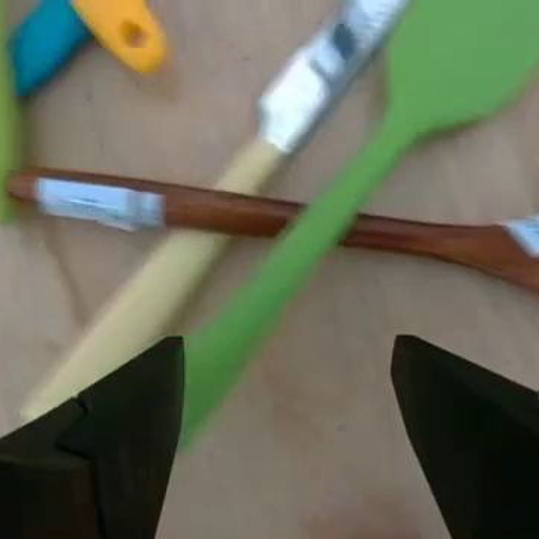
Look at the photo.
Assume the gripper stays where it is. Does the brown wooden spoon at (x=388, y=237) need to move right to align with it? No.
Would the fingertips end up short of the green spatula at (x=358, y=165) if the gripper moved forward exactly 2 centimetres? Yes.
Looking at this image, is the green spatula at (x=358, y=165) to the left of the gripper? No.
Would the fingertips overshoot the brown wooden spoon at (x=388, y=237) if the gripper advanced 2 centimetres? No.
